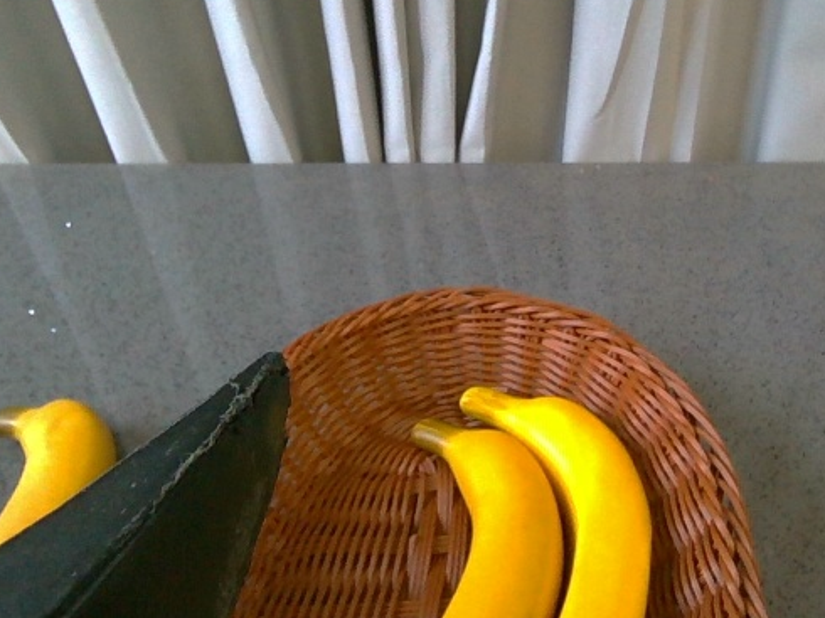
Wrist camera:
[INFO] the wicker basket seen at (x=364, y=538) axial distance ahead of gripper: 123 mm
[INFO] measured fingertip distance to the long banana seen at (x=588, y=465): 208 mm
[INFO] Wrist image vertical direction from the tool axis for the wicker basket seen at (x=364, y=538): down
